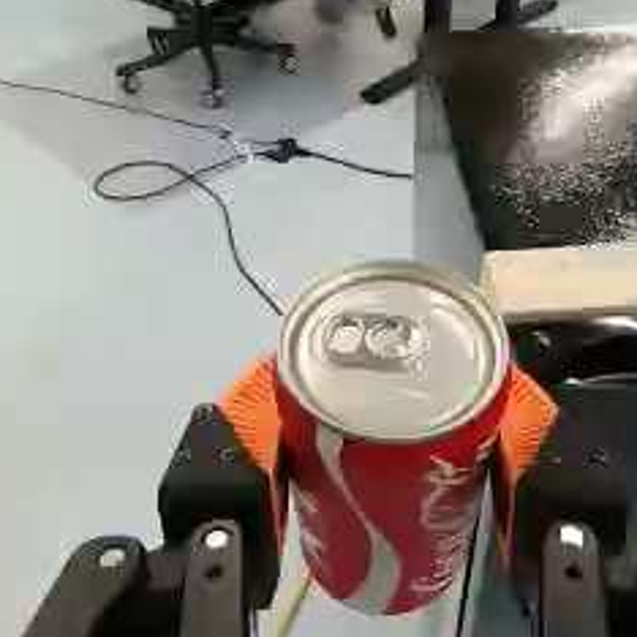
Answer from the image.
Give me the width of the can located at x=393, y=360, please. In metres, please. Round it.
0.05
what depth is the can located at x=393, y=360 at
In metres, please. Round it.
0.15
